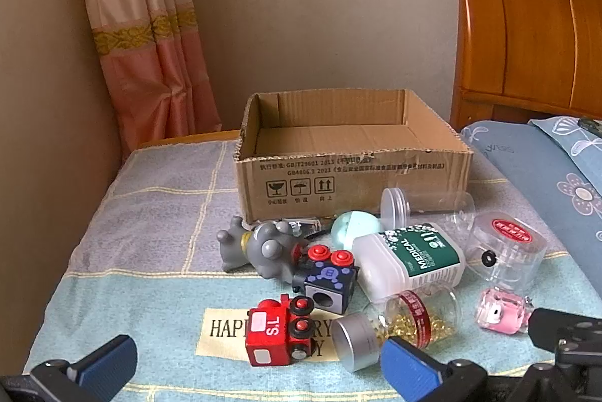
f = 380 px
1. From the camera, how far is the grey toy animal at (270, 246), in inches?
about 12.3 inches
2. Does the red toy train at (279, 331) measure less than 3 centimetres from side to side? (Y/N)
N
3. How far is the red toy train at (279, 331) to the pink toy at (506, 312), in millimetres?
about 185 millimetres
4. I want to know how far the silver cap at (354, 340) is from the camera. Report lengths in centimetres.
about 23.4 centimetres
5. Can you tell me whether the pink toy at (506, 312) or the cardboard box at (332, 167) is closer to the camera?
the pink toy
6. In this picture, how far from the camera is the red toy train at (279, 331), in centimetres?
about 26.1 centimetres
